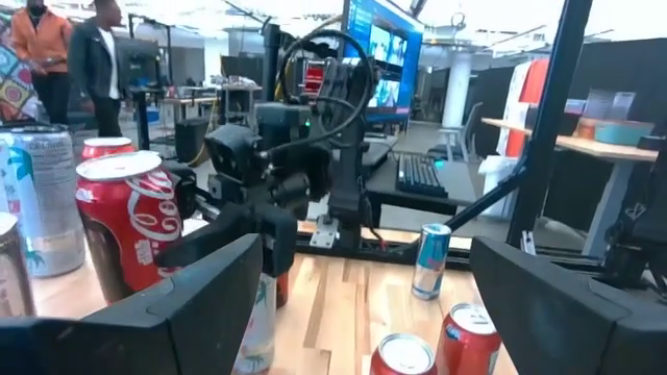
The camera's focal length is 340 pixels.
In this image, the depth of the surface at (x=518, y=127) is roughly 2.81 m.
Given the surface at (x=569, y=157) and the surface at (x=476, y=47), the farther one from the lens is the surface at (x=476, y=47).
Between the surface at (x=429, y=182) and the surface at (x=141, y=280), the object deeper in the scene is the surface at (x=429, y=182).
